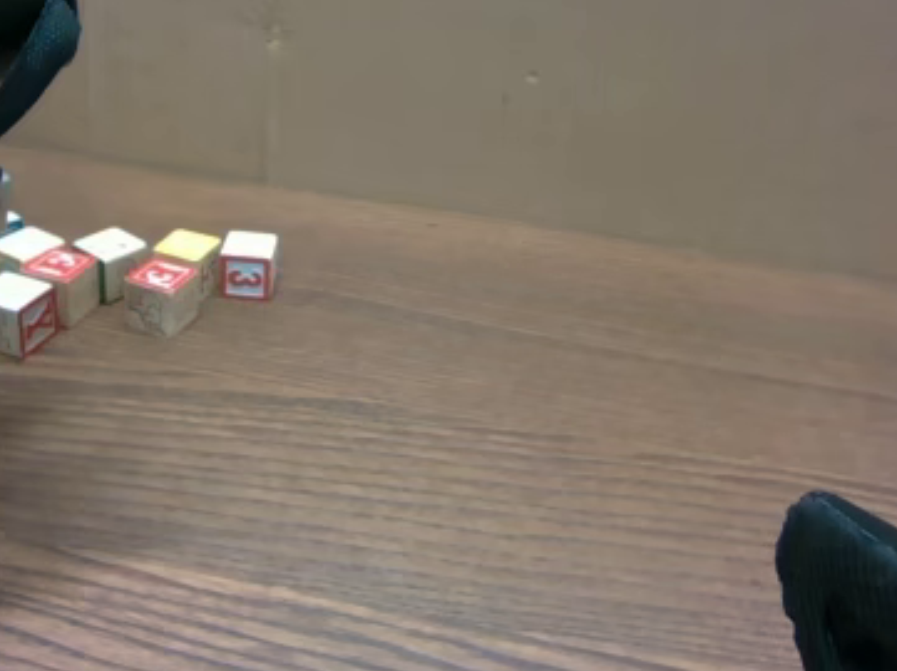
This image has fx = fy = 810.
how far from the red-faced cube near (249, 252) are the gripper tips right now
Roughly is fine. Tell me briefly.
Roughly 388 millimetres.

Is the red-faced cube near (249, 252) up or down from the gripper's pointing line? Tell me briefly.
You'd move down.

